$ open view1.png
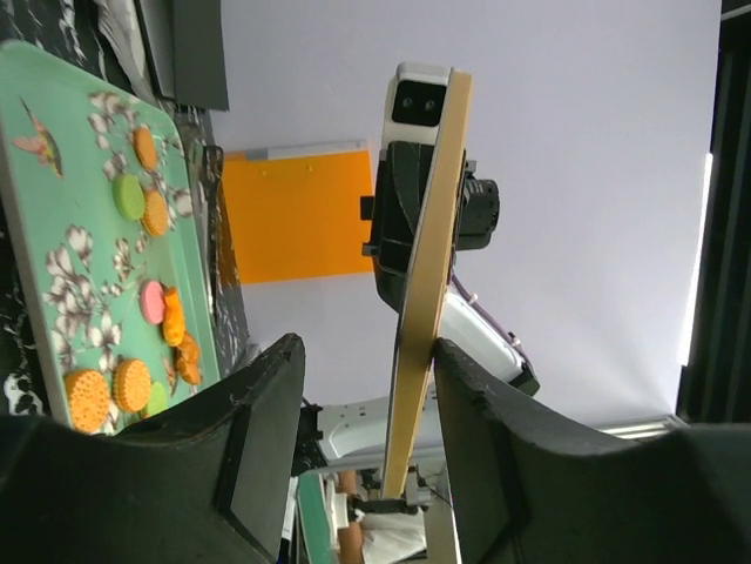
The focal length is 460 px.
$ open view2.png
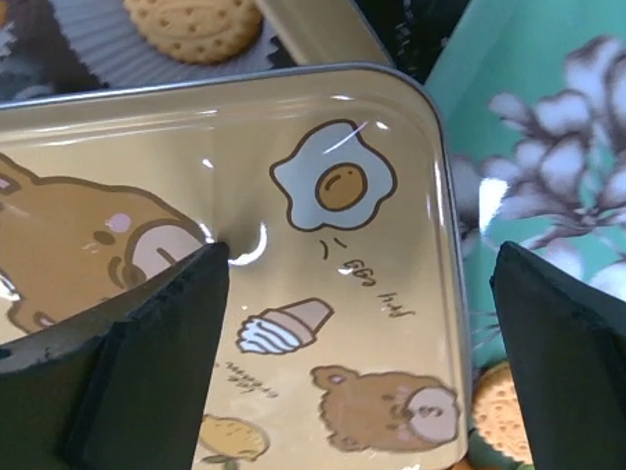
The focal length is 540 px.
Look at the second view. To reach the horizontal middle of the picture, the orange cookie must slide left.
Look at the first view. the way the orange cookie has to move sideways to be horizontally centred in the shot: right.
